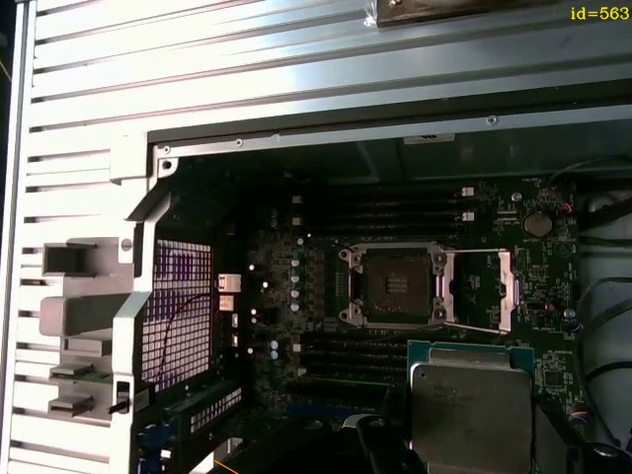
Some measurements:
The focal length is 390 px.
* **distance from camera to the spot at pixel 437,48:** 34.5 cm
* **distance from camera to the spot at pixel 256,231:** 33.3 cm
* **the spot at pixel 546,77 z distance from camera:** 32.9 cm
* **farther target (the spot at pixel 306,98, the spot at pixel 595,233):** The spot at pixel 306,98
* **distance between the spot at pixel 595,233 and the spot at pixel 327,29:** 28.4 cm
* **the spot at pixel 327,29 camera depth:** 35.7 cm
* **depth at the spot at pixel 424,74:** 34.6 cm
